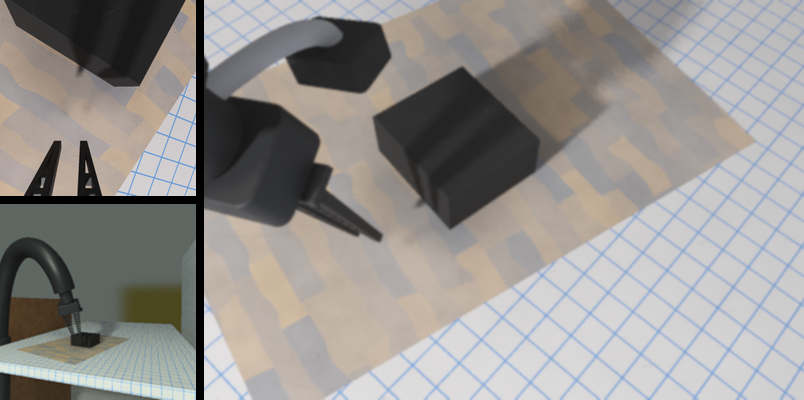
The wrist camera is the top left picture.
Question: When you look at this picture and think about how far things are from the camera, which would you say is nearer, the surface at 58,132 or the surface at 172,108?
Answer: the surface at 58,132

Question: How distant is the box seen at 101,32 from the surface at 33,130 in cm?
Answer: 9.3 cm

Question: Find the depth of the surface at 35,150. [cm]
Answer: 14.0 cm

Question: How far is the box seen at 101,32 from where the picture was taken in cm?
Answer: 10.4 cm

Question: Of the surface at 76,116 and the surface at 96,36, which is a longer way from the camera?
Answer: the surface at 76,116

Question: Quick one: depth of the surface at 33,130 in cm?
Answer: 13.8 cm

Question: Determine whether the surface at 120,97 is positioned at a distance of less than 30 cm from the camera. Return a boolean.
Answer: true

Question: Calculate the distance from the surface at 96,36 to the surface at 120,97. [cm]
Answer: 7.1 cm

